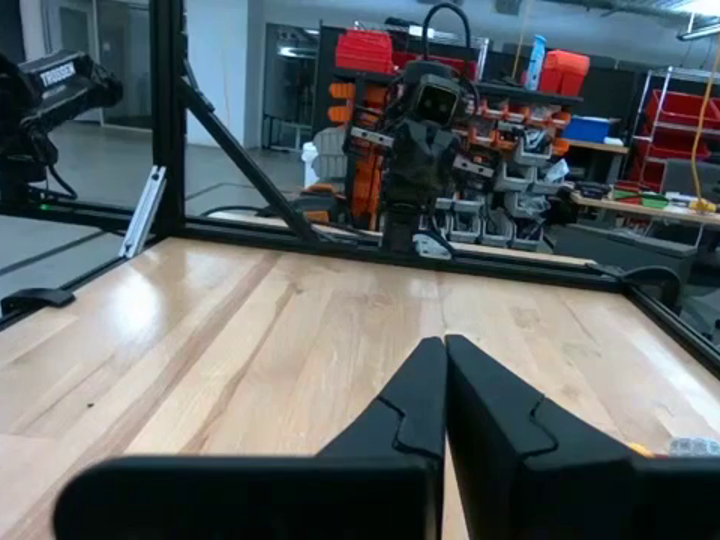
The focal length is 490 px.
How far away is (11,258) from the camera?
109.22 inches

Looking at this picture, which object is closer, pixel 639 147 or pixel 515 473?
pixel 515 473

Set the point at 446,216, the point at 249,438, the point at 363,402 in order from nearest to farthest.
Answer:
the point at 249,438 → the point at 363,402 → the point at 446,216

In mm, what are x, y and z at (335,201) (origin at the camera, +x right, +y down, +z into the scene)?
(-115, -334, 2408)

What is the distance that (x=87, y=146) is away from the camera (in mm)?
5314

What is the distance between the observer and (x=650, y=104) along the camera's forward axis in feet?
12.065

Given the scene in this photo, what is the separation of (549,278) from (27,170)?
2.695 ft

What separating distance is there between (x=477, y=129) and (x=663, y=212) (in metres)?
0.905

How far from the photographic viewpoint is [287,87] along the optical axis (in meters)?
5.383

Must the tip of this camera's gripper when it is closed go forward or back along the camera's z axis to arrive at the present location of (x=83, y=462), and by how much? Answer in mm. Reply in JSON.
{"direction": "forward", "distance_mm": 215}

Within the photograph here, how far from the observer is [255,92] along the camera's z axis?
5.405 meters

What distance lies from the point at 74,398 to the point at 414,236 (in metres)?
0.527

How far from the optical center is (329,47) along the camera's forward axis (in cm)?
320.4

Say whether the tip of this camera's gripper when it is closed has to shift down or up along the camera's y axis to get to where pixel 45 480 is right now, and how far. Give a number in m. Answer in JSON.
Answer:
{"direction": "down", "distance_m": 0.109}

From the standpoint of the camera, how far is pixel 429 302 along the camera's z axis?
24.99 inches

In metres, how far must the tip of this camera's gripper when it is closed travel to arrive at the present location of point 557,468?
0.058

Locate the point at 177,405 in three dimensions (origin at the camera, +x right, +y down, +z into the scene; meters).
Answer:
(-0.140, 0.105, 0.386)

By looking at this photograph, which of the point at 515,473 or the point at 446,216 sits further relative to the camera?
the point at 446,216

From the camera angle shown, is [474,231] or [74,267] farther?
[474,231]

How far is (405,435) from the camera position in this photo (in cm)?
6.2

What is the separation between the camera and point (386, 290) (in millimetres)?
660

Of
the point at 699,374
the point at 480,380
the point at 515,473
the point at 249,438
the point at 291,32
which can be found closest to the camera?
the point at 515,473

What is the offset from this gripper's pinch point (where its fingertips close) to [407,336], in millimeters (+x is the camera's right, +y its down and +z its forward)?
(35, 55, 432)

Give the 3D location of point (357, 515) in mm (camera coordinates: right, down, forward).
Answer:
(0, 18, 36)

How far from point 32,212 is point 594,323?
0.849m

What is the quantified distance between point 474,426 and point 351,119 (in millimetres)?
2599

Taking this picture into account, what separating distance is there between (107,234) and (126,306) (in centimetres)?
28.4
